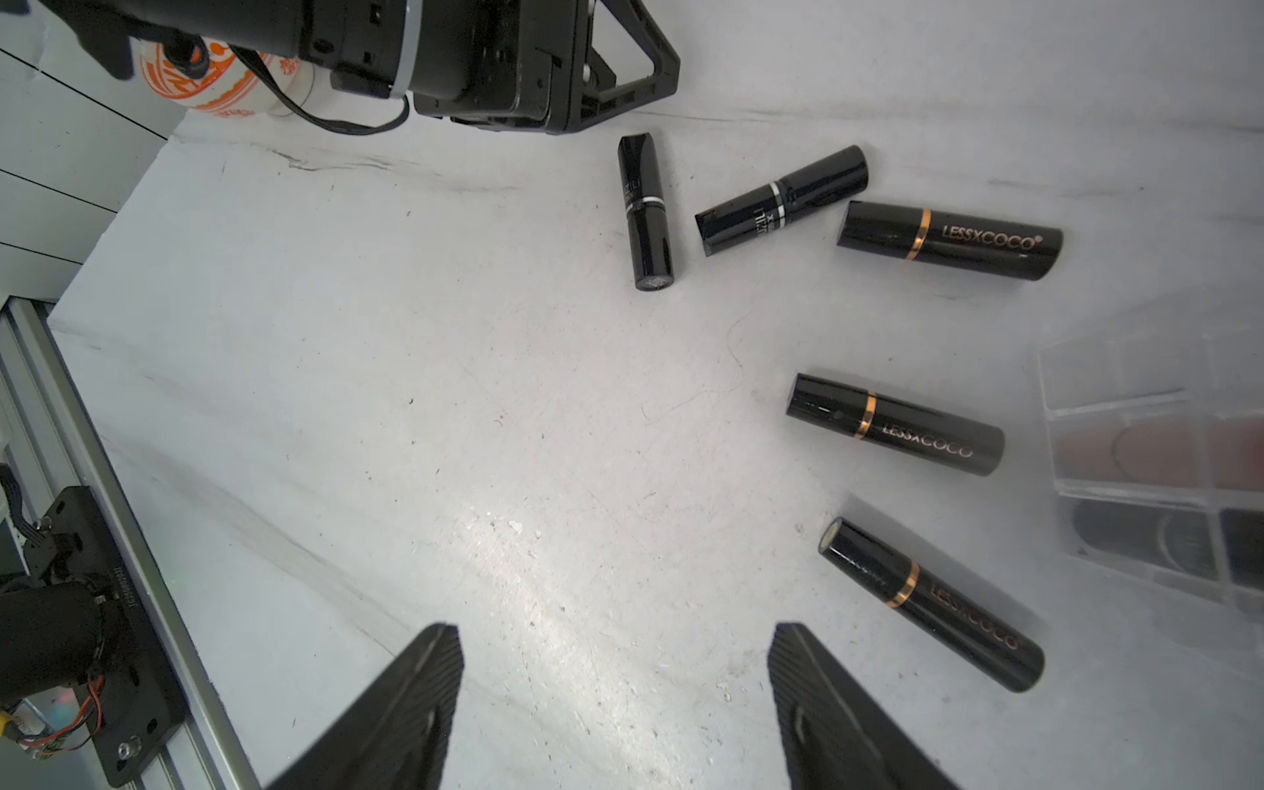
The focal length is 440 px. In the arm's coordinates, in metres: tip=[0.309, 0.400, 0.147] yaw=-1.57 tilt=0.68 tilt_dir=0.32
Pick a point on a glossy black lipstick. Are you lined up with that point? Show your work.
Glossy black lipstick: pixel (950, 440)
Spot straight below the gripper: (680, 555)
Gap right in the image ≈ 0.110 m
Gap up in the image ≈ 0.049 m
Image right, in the arm's axes = (cos(yaw), sin(yaw)) = (cos(-1.57), sin(-1.57)) = (0.001, -1.000)
Image up, in the arm's axes = (-sin(yaw), cos(yaw)) = (1.000, 0.001)
Move = gap right · image right + gap up · image up = 0.110 · (0.001, -1.000) + 0.049 · (1.000, 0.001) = (0.049, -0.110) m
Goal = tip + move = (0.309, 0.400) + (0.049, -0.110) = (0.358, 0.290) m
Length of the move = √(0.049² + (-0.110)²) = 0.120 m
Lined up (within 0.02 m)? 0.120 ≥ 0.02, so no
